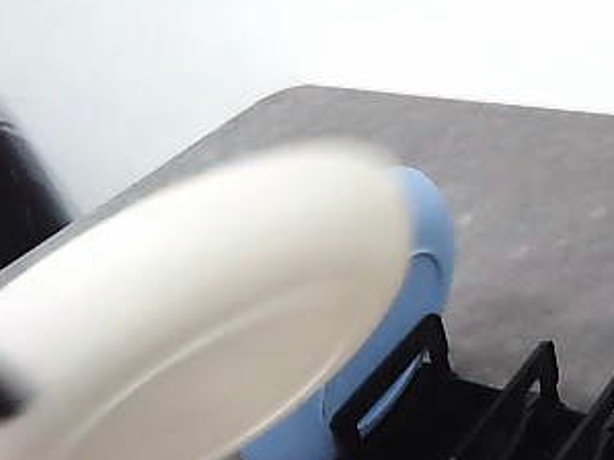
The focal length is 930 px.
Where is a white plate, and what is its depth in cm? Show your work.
Location: (185, 319)
Endpoints: (82, 233), (217, 458)
Apparent span = √((217 − 82)² + (458 − 233)²) = 262 px
Real span ≈ 9.8 cm
Distance from the camera = focal length × real span / apparent span = 930 × 9.8 / 262 = 34.8 cm
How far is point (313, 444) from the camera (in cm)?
52.2
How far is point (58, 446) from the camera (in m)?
0.31
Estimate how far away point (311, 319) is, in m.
0.35
